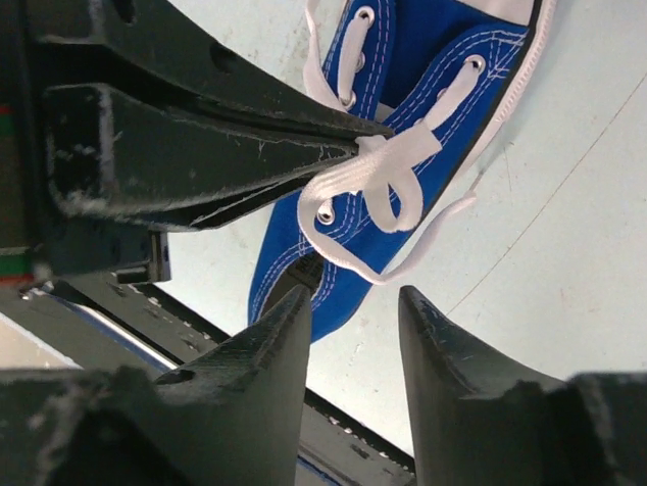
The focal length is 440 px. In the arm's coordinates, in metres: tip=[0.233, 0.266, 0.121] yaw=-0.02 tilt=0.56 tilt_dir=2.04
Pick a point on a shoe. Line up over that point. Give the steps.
Shoe: at (433, 56)
Spot straight below the gripper: (411, 198)
Gap right in the picture ≈ 0.014 m
Gap up in the picture ≈ 0.074 m
Picture right, in the arm's axes = (cos(yaw), sin(yaw)) = (cos(-0.02), sin(-0.02)) = (1.000, -0.020)
Picture up, in the arm's axes = (-sin(yaw), cos(yaw)) = (0.020, 1.000)
Move = gap right × picture right + gap up × picture up = 0.014 × (1.000, -0.020) + 0.074 × (0.020, 1.000) = (0.015, 0.074) m
Goal = tip + move = (0.233, 0.266) + (0.015, 0.074) = (0.248, 0.340) m
Distance to move = √(0.015² + 0.074²) = 0.076 m
Lined up to begin with (within 0.02 m)? 0.076 ≥ 0.02, so no
